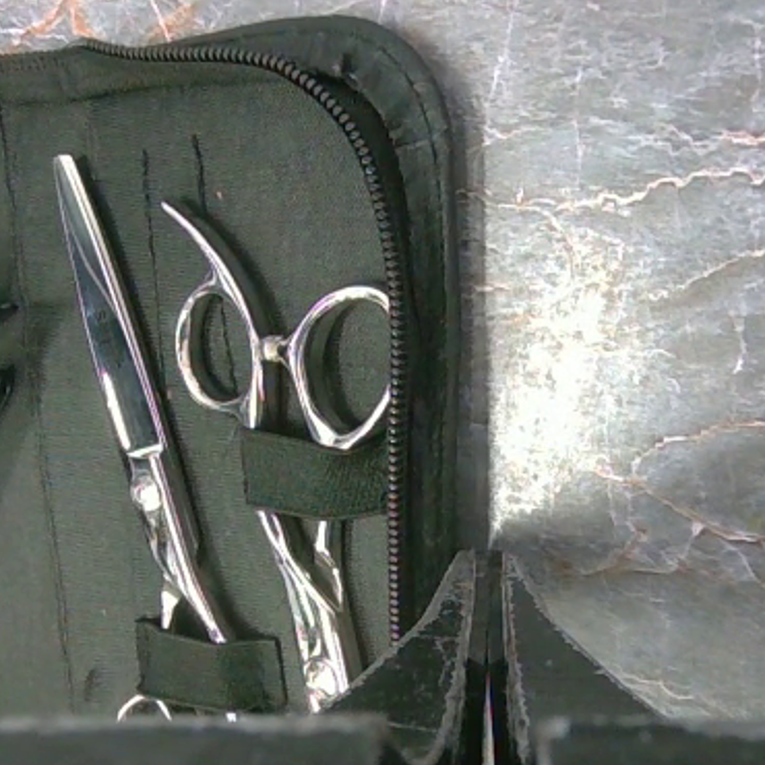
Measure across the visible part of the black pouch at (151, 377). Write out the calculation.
Physical span ~ 13.7 cm
Edges: (151, 48), (151, 691)
Span in pixels = 691 - 48 = 643 px
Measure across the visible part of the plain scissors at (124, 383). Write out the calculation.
Physical span ~ 10.0 cm
Edges: (60, 155), (188, 607)
Span in pixels = sqrt((188 - 60)**2 + (607 - 155)**2) = 470 px
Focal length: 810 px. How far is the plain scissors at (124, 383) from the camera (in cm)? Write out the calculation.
Depth = focal length * physical span / span in pixels = 810 * 10.0 / 470 = 17.2 cm
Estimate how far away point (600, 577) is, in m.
0.146
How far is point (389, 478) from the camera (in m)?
0.147
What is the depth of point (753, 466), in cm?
13.1
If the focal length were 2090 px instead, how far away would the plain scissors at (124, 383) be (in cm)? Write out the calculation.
Depth = focal length * physical span / span in pixels = 2090 * 10.0 / 470 = 44.5 cm
